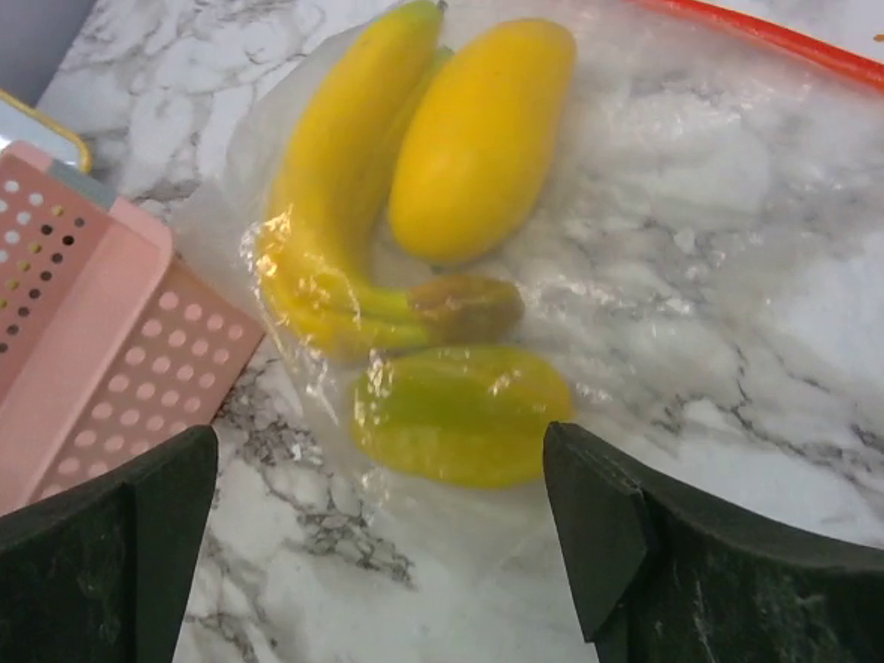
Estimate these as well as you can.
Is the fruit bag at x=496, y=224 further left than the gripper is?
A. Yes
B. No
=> B.
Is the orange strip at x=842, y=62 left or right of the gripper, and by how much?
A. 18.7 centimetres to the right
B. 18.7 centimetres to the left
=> A.
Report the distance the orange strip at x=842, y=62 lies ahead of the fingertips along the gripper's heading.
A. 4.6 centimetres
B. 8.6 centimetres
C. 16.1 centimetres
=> C.
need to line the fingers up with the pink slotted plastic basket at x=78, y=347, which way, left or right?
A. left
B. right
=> A.
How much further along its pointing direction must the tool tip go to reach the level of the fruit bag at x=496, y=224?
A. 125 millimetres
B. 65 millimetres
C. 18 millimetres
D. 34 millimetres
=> A.
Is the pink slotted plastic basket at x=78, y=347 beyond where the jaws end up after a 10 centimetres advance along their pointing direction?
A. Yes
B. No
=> A.
